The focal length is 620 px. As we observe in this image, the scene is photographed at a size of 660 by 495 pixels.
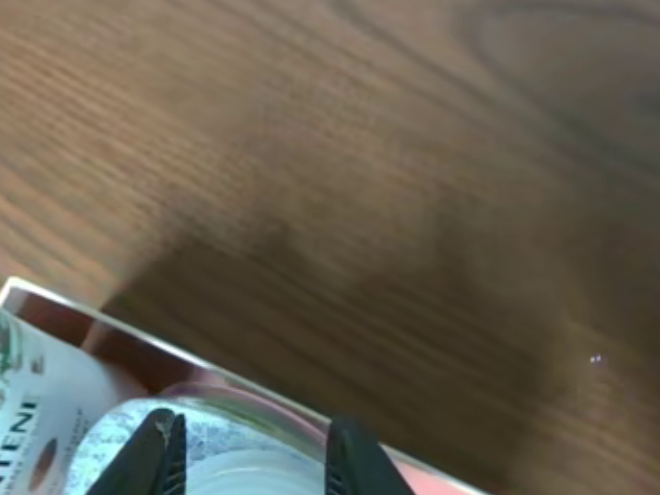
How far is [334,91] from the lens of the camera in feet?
0.993

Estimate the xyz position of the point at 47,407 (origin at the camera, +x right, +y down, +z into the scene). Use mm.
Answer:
(-64, 36, 135)

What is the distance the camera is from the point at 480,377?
0.916 ft

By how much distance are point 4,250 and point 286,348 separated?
13.9 centimetres

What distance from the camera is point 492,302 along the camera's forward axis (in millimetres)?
286

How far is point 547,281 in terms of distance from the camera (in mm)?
290

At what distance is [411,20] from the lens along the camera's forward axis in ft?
1.028

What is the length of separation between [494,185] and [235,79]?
0.434ft

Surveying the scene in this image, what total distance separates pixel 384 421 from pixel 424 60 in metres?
0.171

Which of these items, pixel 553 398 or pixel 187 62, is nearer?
pixel 553 398

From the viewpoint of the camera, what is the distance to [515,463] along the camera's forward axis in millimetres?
273

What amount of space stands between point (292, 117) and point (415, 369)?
12.9cm

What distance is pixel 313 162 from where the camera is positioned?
294 millimetres

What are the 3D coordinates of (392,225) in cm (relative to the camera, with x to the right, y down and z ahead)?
(2.7, -1.0, 29.0)

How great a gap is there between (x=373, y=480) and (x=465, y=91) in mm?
263

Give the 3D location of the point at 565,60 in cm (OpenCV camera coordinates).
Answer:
(11.2, -9.0, 31.4)

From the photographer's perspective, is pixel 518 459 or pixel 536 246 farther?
pixel 536 246

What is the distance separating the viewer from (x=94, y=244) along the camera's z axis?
0.278m

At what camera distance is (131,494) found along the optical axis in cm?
6.5

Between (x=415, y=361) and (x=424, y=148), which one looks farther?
(x=424, y=148)
